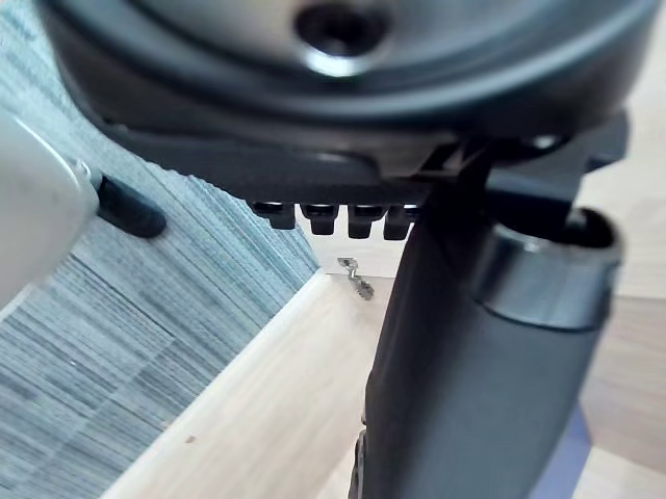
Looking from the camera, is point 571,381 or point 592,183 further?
point 592,183

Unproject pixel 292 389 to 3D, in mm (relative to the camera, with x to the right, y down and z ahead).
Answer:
(-113, 264, 659)

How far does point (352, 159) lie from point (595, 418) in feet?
1.755

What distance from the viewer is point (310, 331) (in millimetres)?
673

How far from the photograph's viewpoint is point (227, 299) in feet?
2.103

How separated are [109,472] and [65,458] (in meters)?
0.077

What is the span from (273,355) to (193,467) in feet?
0.780

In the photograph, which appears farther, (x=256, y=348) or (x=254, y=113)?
(x=256, y=348)

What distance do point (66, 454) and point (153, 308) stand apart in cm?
27.7

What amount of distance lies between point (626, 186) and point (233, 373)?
2.114 feet

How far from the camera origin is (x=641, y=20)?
0.122 feet

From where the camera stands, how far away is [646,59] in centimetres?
17.5

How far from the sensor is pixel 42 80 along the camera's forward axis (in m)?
0.465

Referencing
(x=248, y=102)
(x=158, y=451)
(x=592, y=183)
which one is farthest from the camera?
(x=158, y=451)

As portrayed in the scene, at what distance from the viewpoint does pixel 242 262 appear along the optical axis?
0.654 metres

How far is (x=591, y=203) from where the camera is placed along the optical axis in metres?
0.241

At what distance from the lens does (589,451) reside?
461 mm

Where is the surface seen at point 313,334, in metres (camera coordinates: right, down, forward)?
(-0.071, 0.151, 0.679)

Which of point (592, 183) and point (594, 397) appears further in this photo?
point (594, 397)

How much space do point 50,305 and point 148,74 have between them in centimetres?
64.0

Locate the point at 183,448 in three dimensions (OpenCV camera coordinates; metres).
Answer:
(-0.293, 0.331, 0.558)

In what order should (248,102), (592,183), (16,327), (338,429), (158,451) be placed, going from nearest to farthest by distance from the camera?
(248,102) < (592,183) < (16,327) < (158,451) < (338,429)

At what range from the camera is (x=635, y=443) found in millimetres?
389
